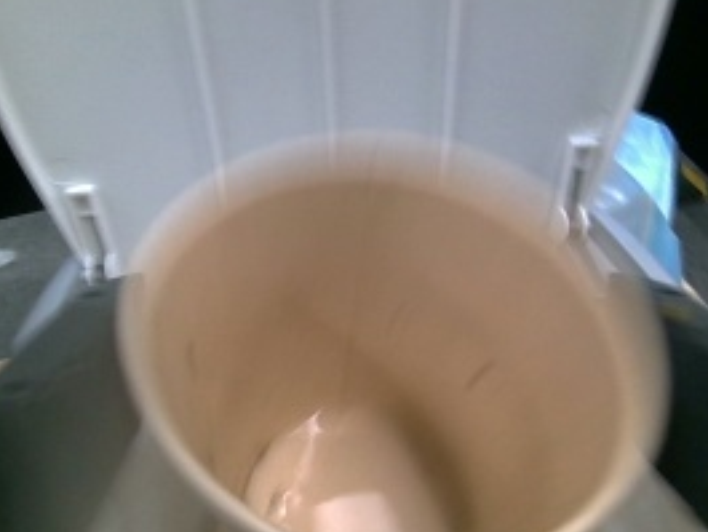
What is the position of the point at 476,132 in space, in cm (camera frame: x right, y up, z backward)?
(3.5, 3.8, -16.7)

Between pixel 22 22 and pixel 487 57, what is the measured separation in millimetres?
116

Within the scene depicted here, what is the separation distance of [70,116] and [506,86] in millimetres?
117

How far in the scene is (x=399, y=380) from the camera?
0.16 metres

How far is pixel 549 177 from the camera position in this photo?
179 mm

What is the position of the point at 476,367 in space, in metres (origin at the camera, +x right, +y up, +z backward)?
(0.028, -0.023, -0.136)

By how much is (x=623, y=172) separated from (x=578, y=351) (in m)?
0.12

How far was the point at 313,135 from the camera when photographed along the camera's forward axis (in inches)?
6.39

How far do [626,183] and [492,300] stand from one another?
0.325 ft

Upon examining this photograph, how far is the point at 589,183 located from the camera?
0.18 m

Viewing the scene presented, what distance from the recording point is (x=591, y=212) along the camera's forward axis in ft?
0.62

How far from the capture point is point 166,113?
0.499ft

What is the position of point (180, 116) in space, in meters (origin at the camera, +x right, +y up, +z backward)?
(-0.047, 0.040, -0.153)

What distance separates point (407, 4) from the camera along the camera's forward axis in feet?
0.47

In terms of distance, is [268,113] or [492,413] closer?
[492,413]

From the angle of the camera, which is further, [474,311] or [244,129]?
[244,129]

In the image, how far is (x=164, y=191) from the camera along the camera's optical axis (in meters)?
0.17

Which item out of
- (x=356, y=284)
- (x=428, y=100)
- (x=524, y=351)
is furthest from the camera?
(x=428, y=100)

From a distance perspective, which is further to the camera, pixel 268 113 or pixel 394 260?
pixel 268 113

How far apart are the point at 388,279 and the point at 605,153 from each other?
8.3 cm

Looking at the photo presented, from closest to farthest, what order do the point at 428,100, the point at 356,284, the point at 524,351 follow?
the point at 524,351 → the point at 356,284 → the point at 428,100

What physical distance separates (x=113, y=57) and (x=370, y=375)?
4.21 inches

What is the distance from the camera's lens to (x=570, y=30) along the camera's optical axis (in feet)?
0.50
